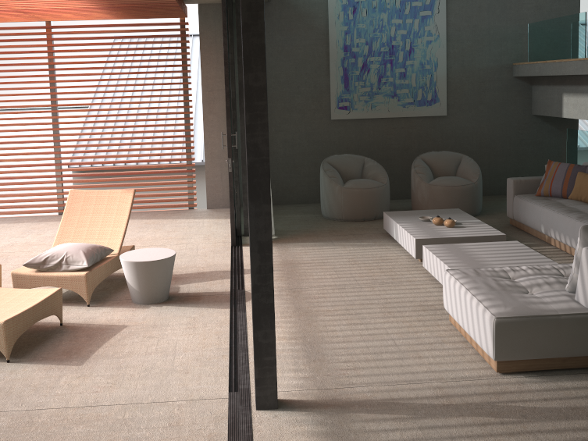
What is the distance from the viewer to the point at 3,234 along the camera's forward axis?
879 cm

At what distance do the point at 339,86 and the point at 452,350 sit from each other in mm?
5971

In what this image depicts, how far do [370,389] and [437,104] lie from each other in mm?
6752

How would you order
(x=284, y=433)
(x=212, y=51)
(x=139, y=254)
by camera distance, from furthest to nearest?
(x=212, y=51) > (x=139, y=254) > (x=284, y=433)

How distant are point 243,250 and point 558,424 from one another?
436cm

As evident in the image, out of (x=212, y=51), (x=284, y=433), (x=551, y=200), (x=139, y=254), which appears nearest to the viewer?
(x=284, y=433)

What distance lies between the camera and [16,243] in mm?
8245

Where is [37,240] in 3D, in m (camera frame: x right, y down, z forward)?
(-3.14, 0.24, 8.42)

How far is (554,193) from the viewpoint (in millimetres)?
7833

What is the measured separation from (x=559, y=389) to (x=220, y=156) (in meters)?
6.74

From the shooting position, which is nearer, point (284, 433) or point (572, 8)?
point (284, 433)

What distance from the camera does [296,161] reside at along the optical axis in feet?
33.2

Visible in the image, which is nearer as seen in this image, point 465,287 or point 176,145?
point 465,287

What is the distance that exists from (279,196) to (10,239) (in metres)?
3.74

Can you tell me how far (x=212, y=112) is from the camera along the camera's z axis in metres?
9.87

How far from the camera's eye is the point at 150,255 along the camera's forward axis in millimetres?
5872

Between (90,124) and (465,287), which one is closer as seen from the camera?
(465,287)

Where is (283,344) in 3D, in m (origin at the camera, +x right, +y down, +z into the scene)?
(-0.07, 0.85, 4.85)

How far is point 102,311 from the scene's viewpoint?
570 centimetres

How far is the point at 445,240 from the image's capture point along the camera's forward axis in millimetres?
6778

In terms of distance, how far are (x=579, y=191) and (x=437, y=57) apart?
3.30 m

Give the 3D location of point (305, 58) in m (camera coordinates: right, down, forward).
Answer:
(0.17, -2.35, 9.83)

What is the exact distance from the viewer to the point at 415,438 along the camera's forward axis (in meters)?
3.59
